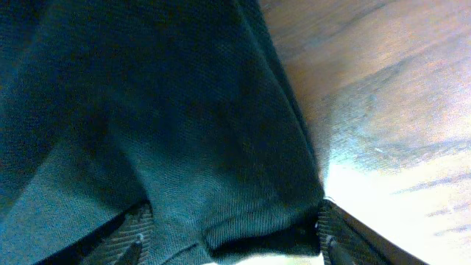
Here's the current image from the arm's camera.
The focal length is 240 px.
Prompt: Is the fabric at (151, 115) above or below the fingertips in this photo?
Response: above

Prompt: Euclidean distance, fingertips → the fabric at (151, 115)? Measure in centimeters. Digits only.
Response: 5.1

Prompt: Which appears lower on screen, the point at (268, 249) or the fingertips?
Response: the point at (268, 249)

